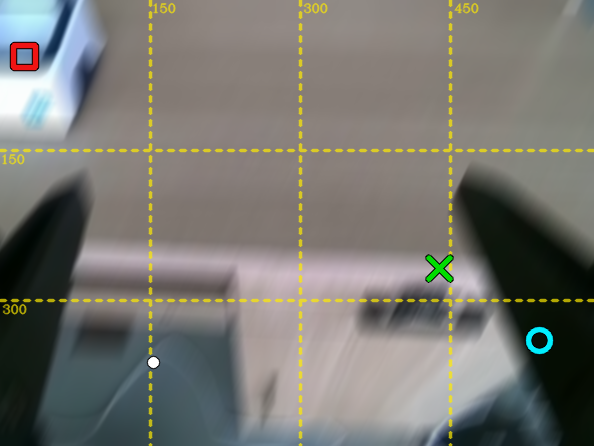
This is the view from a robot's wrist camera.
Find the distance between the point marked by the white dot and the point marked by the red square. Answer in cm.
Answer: About 71.4 cm
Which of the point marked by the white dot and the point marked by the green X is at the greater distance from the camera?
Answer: The point marked by the white dot
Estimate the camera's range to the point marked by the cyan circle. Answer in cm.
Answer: About 9.7 cm
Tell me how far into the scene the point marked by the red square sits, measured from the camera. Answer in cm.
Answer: About 34.5 cm
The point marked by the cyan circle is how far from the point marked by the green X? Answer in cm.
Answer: About 25.7 cm
